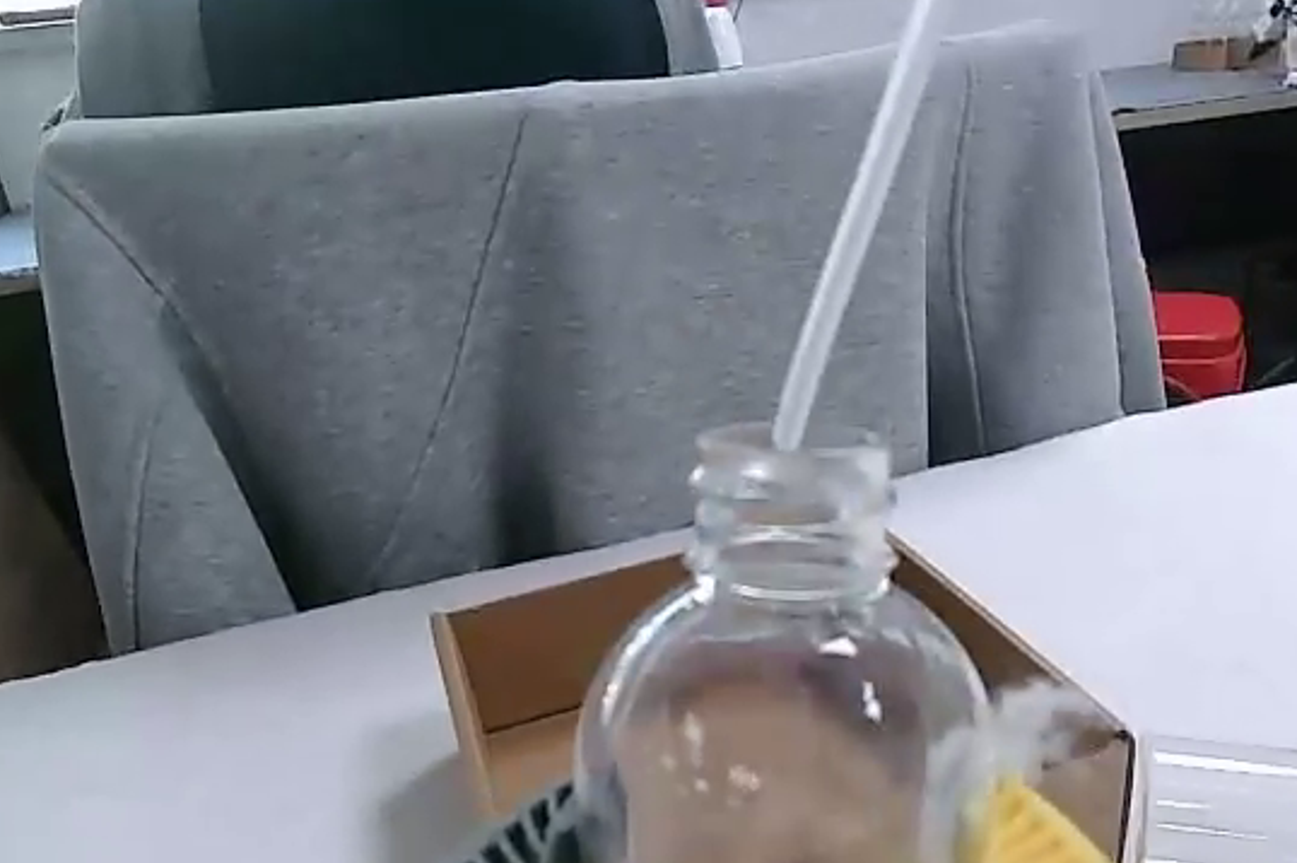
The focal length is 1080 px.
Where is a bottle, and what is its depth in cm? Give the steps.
Pixel: (784, 721)
Opposite edges: (577, 785), (963, 785)
Span in pixels = 963 - 577 = 386 px
Actual span ≈ 4.0 cm
Depth = focal length * actual span / span in pixels = 1080 * 4.0 / 386 = 11.2 cm
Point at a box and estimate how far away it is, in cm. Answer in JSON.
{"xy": [521, 656], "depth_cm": 37.1}
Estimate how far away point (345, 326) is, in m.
0.442
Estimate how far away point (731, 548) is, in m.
0.107
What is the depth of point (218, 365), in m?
0.449
